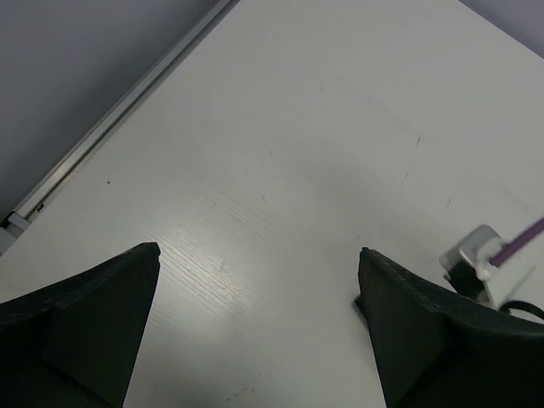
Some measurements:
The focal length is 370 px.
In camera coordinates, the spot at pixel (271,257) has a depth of 0.393 m.
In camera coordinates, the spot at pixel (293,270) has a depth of 0.394 m.
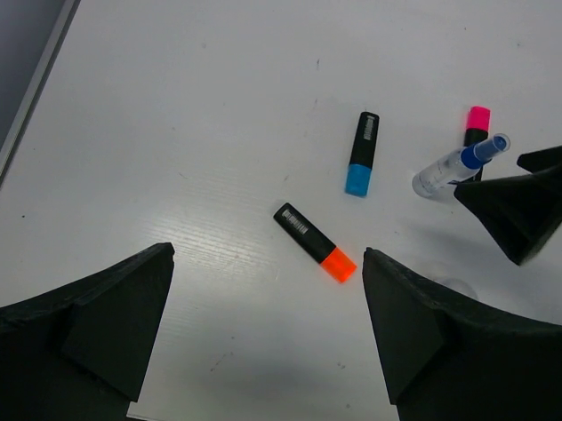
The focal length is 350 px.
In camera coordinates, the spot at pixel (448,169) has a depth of 0.349 m.
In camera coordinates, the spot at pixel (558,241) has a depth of 0.430 m.
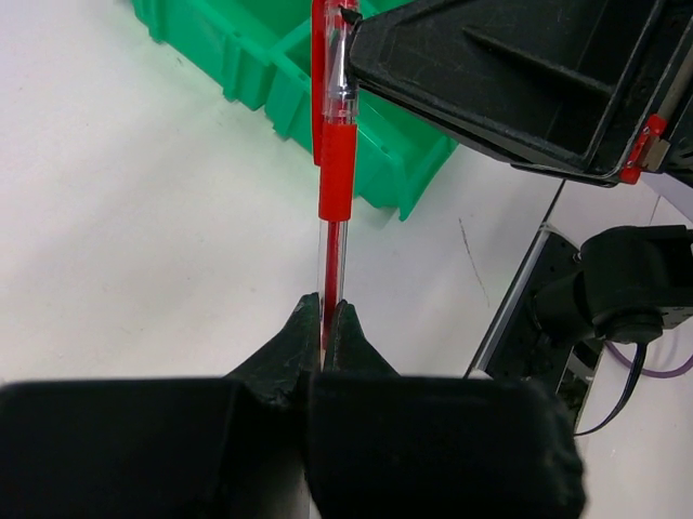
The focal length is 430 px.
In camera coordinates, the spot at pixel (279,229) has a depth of 0.379 m.
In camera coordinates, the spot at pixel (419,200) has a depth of 0.447 m.
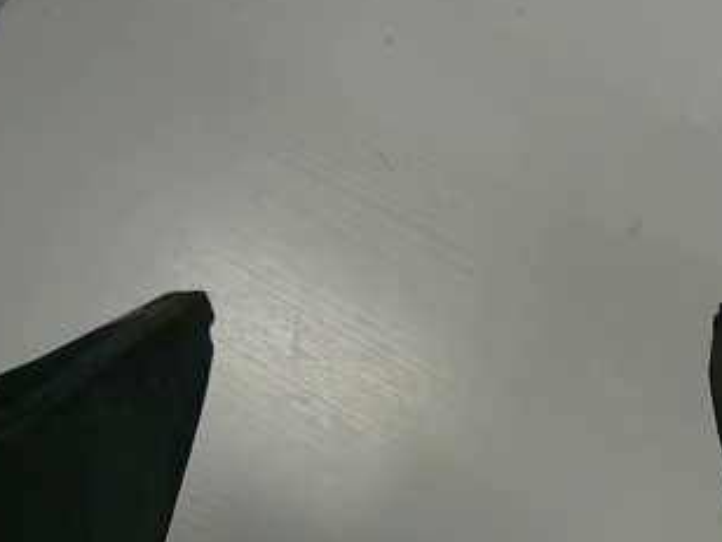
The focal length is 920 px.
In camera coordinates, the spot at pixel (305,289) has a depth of 0.392 m.
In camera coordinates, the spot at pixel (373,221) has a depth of 0.399 m.
